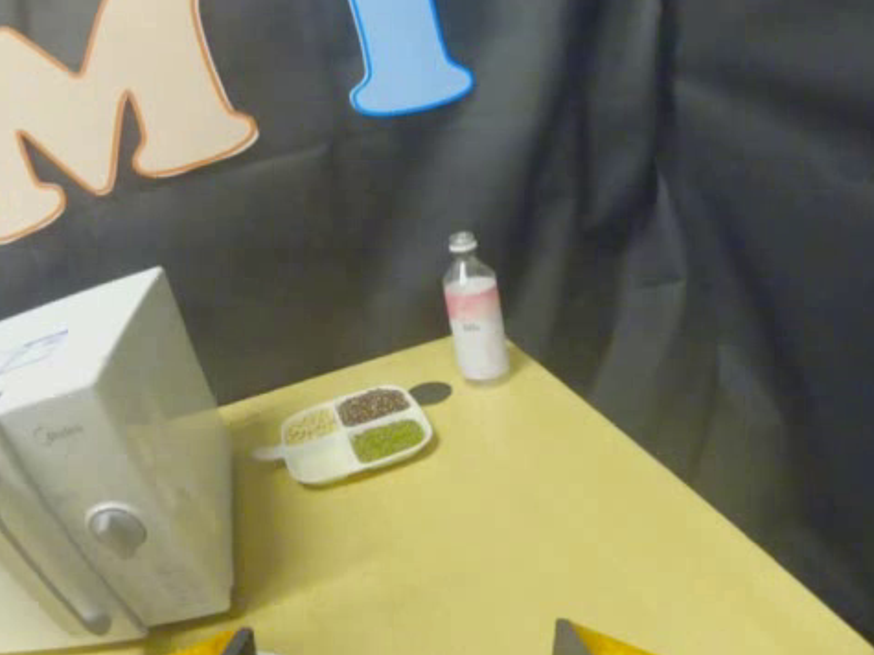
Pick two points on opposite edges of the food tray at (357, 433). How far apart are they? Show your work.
Physical size ≈ 16.8 cm
Opposite edges: (278, 457), (425, 414)
Apparent size = sqrt((425 - 278)^2 + (457 - 414)^2) = 153 px
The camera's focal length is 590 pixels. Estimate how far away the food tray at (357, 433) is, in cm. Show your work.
Depth = focal length * physical size / apparent size = 590 * 16.8 / 153 = 64.8 cm
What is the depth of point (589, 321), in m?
0.892
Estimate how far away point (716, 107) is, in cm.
66.2
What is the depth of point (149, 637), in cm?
42.8
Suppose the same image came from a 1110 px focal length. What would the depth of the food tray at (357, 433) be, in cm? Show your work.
Depth = focal length * physical size / apparent size = 1110 * 16.8 / 153 = 121.9 cm
